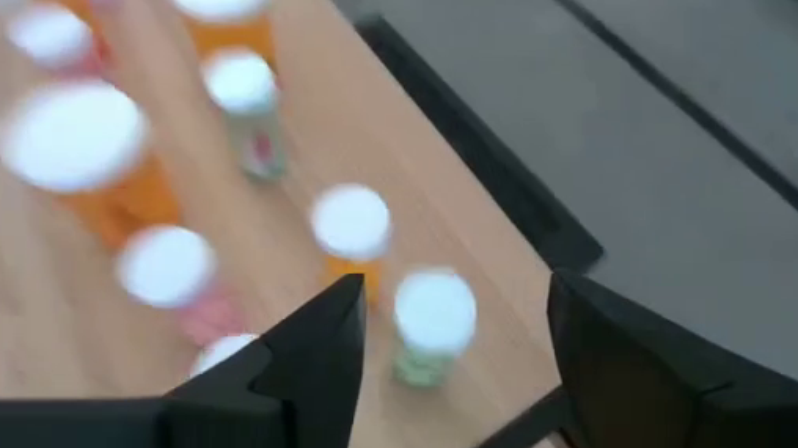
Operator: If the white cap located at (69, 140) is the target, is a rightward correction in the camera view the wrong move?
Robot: yes
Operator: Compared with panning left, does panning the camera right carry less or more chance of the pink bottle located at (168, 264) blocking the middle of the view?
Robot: less
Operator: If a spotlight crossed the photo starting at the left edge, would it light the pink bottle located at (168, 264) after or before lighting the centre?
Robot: before
